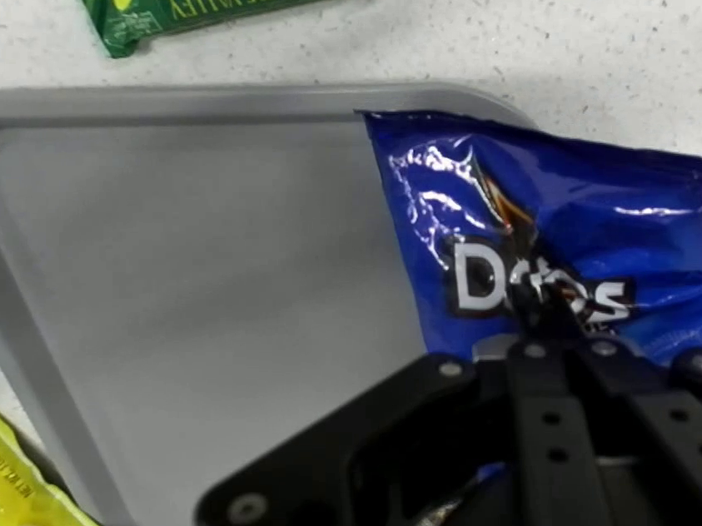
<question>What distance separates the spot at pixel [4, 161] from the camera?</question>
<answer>about 30.9 centimetres</answer>
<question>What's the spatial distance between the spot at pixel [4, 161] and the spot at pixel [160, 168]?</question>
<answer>about 7.5 centimetres</answer>
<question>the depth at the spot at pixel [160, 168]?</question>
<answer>about 29.7 centimetres</answer>
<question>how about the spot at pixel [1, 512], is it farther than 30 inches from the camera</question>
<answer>no</answer>
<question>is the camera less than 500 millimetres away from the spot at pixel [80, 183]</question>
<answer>yes</answer>
